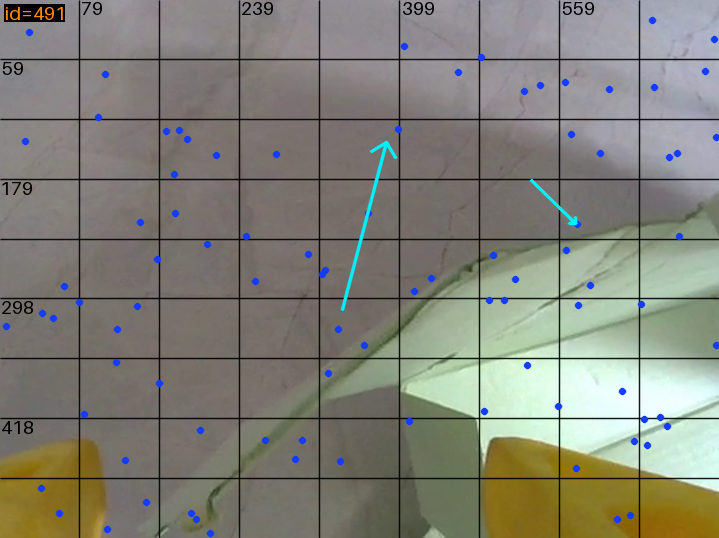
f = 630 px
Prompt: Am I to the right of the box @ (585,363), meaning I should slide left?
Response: No

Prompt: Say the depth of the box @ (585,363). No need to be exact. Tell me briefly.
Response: It's roughly 0.21 meters from the lens.

